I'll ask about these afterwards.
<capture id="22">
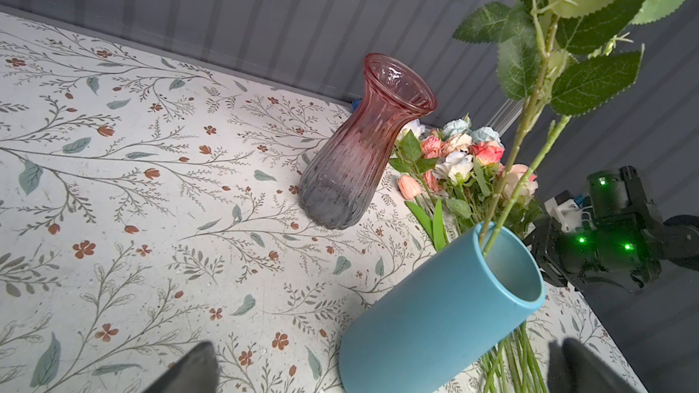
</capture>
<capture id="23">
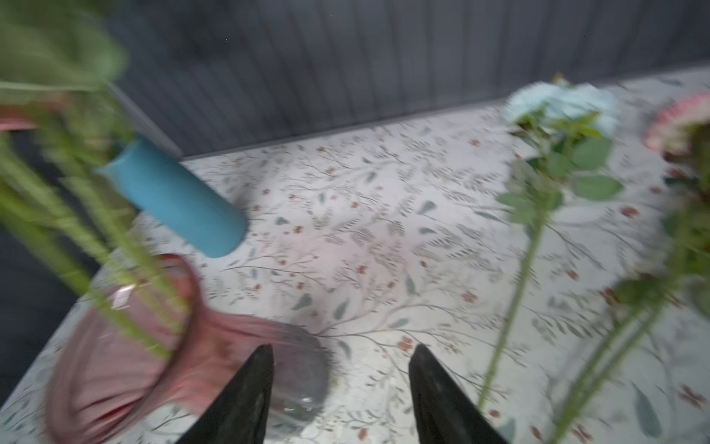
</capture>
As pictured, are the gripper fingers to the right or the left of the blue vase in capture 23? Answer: right
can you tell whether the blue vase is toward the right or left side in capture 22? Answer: right
